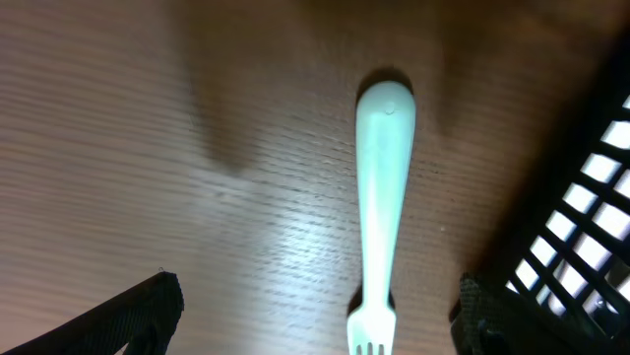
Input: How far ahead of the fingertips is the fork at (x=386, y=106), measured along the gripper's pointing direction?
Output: 4.6 centimetres or so.
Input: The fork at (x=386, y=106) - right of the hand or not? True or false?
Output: true
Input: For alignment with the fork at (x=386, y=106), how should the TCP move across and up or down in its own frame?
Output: Move 2.6 centimetres right and 4.4 centimetres up.
